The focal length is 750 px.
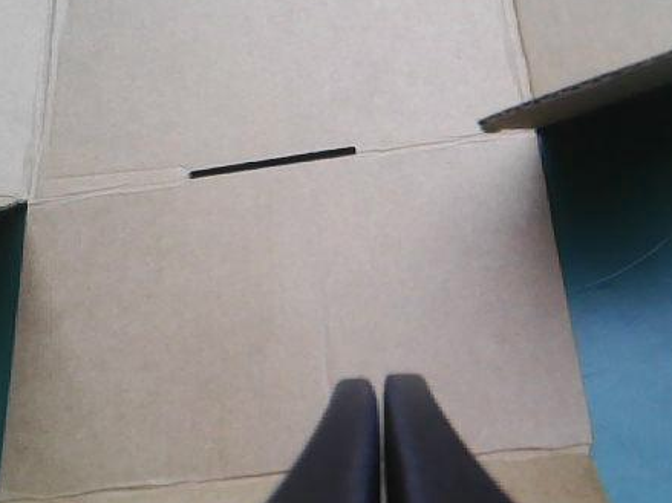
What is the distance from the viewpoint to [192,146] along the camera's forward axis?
26.1 centimetres

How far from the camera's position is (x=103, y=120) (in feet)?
0.889

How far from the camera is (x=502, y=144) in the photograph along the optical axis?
0.240 meters

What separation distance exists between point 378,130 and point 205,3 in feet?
0.276

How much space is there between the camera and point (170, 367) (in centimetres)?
23.8

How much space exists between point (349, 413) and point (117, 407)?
0.155m

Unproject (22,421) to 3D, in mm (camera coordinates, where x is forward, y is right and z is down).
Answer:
(244, -97, 53)

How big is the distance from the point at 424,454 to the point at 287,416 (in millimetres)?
140

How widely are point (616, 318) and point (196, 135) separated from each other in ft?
0.488

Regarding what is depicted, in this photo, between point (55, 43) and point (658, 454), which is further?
point (55, 43)

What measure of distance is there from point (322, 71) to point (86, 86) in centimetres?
8.5

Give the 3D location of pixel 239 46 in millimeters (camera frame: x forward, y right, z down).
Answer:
(269, -34, -73)

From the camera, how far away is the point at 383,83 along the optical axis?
0.255m

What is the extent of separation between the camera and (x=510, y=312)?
8.80 inches

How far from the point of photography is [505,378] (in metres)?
0.218

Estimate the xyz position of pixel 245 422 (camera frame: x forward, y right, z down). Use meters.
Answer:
(0.229, -0.027, 0.051)

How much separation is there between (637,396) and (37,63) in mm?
235

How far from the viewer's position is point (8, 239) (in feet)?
0.870

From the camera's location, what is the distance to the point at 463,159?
0.792 ft
